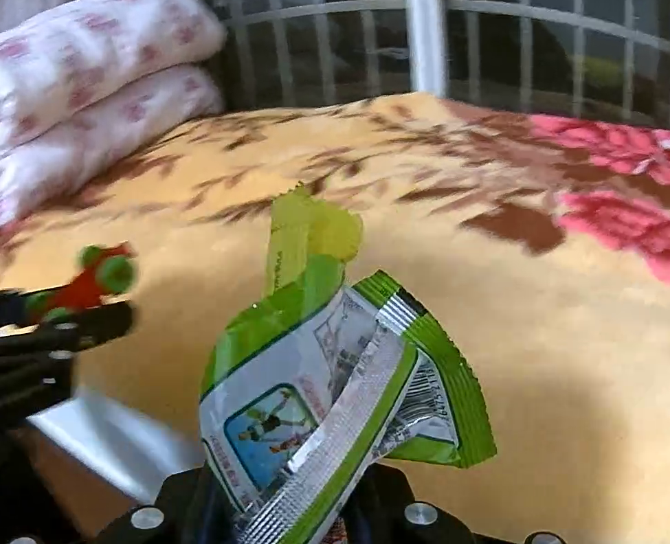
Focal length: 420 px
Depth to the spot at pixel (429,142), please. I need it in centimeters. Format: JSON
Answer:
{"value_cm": 56.9}
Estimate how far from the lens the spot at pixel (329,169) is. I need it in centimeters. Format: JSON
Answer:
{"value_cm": 48.6}
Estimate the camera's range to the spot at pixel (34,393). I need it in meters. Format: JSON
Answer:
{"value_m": 0.112}
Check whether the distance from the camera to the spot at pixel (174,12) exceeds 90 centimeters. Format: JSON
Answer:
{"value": false}
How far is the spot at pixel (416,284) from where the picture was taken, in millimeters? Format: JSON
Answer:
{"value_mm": 290}
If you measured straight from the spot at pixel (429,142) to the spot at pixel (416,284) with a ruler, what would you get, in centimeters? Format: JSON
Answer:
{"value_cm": 34.7}
